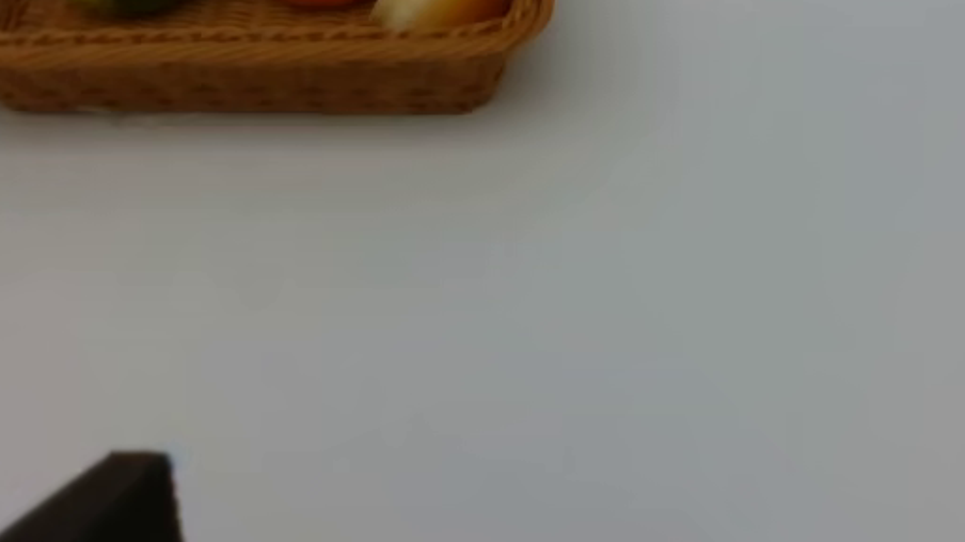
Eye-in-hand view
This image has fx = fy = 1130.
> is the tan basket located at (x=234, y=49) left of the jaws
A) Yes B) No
A) Yes
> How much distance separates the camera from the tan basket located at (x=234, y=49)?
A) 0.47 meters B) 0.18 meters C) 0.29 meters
A) 0.47 meters
